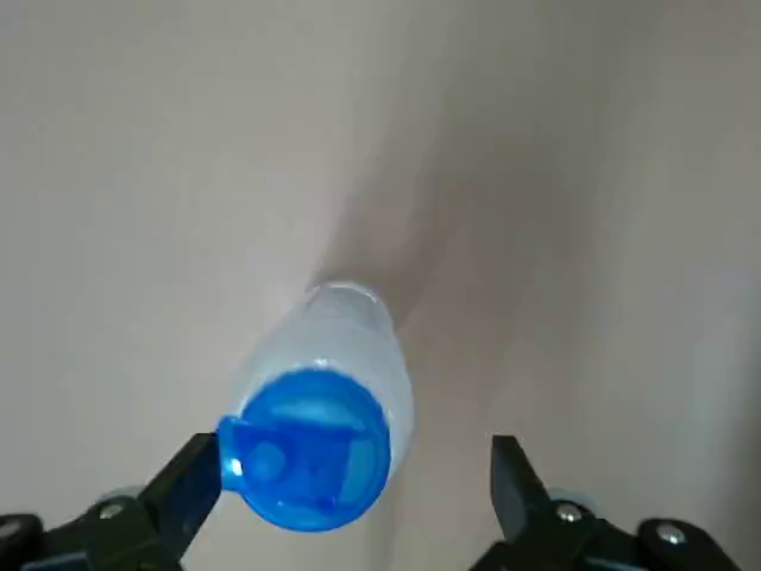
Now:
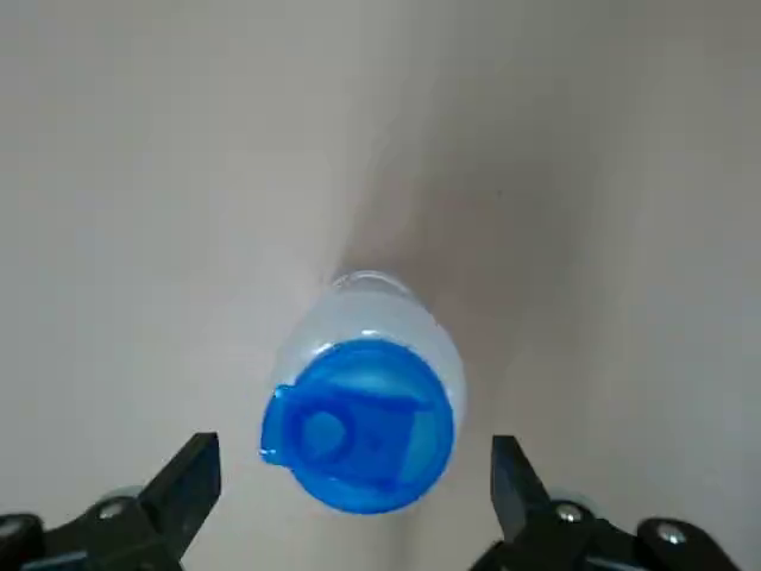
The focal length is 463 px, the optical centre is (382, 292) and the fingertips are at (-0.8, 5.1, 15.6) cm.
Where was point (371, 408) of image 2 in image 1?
[310, 437]
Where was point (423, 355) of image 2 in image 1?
[365, 383]
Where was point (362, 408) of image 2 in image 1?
[302, 437]
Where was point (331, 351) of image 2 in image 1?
[277, 381]
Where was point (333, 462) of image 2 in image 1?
[277, 486]
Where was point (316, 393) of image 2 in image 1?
[259, 424]
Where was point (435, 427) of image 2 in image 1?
[372, 453]
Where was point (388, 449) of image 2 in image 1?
[326, 473]
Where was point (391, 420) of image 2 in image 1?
[329, 448]
